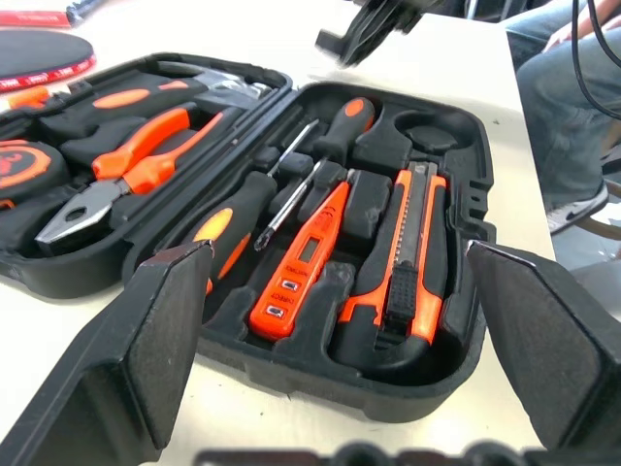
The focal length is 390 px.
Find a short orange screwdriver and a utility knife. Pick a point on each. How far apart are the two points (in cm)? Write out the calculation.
Short orange screwdriver: pixel (296, 272), depth ≈ 16.6 cm
Utility knife: pixel (408, 262), depth ≈ 17.4 cm
Offset across the image ≈ 5.0 cm
Depth offset = 17.4 − 16.6 = 0.8 cm
Total distance = √(offset across the image² + depth offset²) = √(5.0² + 0.8²) = 5.1 cm
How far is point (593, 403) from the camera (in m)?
0.060
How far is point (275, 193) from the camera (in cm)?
21.4
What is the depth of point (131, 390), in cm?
6.1
